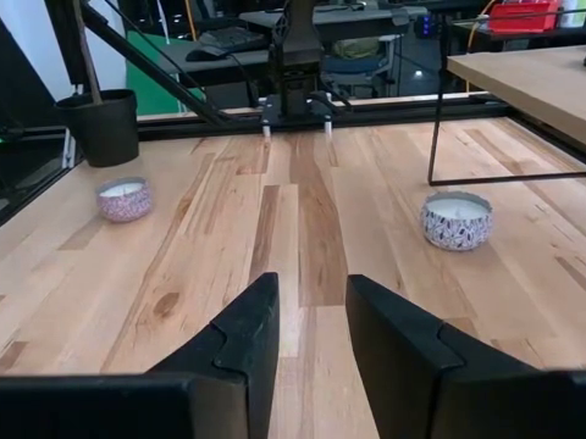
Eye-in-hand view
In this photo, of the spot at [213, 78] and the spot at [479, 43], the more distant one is the spot at [479, 43].
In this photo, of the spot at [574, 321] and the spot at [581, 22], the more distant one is the spot at [581, 22].
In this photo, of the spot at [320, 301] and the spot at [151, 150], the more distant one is the spot at [151, 150].
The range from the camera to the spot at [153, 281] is 35.6 cm.
